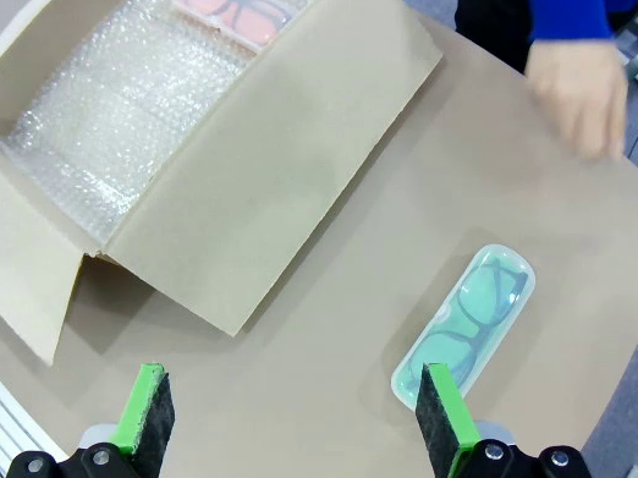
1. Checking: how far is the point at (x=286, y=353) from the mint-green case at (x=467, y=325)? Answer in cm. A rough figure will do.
The estimated distance from the mint-green case at (x=467, y=325) to the point at (x=286, y=353) is 15 cm.
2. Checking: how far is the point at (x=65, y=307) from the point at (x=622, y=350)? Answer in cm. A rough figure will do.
The estimated distance from the point at (x=622, y=350) to the point at (x=65, y=307) is 50 cm.
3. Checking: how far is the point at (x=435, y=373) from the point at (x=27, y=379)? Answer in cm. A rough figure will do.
The estimated distance from the point at (x=27, y=379) to the point at (x=435, y=373) is 42 cm.
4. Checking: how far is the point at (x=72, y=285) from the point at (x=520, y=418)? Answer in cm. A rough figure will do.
The estimated distance from the point at (x=520, y=418) to the point at (x=72, y=285) is 39 cm.
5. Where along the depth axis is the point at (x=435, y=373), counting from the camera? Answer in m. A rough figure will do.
From the viewpoint of this photo, the point at (x=435, y=373) is 0.12 m away.
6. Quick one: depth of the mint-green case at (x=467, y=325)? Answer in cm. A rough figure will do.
Relative to the camera, the mint-green case at (x=467, y=325) sits at a depth of 35 cm.
